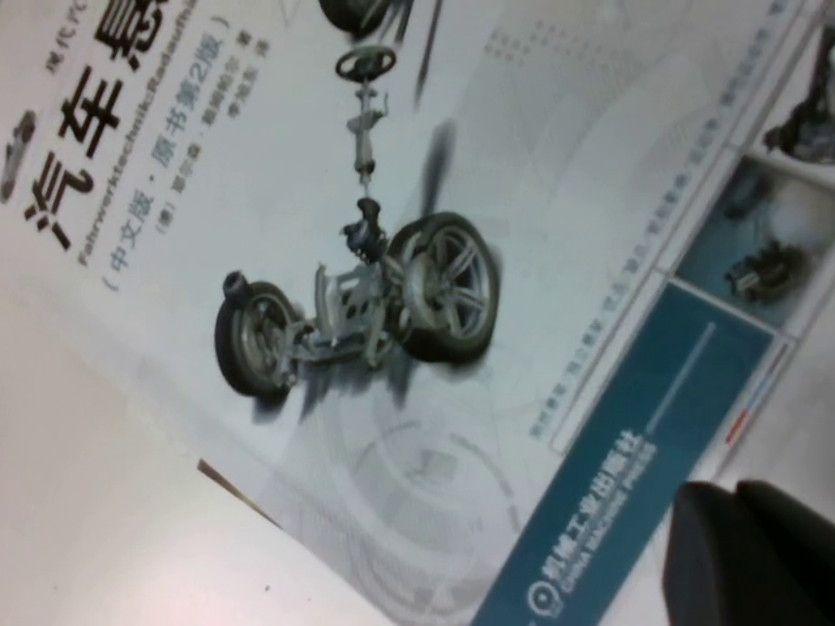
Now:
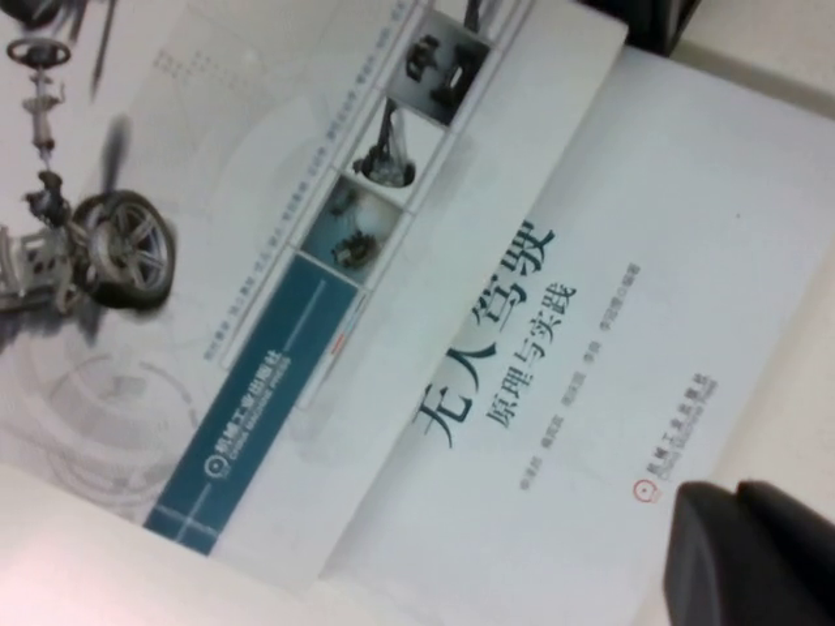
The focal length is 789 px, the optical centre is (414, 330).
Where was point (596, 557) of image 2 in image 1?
out of view
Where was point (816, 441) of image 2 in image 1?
out of view
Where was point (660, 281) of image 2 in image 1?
out of view
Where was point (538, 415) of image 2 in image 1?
out of view
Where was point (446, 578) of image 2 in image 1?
out of view
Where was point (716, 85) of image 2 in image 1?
out of view
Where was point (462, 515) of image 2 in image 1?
out of view
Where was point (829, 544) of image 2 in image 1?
on the gripper
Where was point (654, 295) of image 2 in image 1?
out of view
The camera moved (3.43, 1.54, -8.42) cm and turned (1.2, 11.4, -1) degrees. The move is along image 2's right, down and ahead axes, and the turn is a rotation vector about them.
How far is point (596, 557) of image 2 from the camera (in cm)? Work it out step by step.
Match in image 1: out of view, so can't triangulate
Depth by eye ≈ 23.9 cm
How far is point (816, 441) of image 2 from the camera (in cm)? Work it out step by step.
Match in image 1: out of view, so can't triangulate
Depth by eye ≈ 23.2 cm
